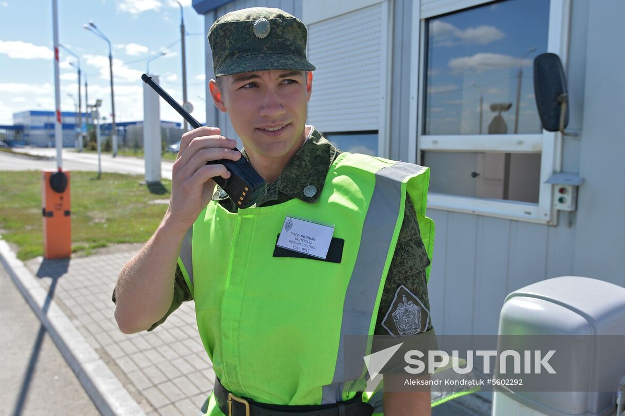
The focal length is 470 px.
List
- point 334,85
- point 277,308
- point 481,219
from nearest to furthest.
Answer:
point 277,308 → point 481,219 → point 334,85

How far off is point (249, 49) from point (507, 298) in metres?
1.25

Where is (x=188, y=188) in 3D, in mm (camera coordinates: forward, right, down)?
(1222, -319, -51)

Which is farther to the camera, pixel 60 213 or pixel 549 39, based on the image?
pixel 60 213

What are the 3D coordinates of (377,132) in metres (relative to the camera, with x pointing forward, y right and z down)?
(4.07, 0.56, -0.65)

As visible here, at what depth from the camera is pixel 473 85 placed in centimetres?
343

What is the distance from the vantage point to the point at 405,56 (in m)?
3.71

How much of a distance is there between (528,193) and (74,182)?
19500 mm

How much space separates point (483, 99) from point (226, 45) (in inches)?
97.0

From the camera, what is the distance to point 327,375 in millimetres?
1240

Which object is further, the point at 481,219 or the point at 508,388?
the point at 481,219

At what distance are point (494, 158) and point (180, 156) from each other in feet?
8.55

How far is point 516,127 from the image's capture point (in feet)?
10.3

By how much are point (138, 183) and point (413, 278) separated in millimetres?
18228

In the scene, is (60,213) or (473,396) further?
(60,213)

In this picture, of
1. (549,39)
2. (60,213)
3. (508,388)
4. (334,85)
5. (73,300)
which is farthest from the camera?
(60,213)

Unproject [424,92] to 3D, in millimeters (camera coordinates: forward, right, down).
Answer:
(3651, 872, -896)

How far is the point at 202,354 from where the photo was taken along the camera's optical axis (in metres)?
4.34

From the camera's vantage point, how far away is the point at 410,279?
1.26m

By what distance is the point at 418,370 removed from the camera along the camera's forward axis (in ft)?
4.15

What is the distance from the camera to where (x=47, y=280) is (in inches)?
253

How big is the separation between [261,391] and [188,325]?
13.0 feet

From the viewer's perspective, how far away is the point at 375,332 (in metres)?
1.28
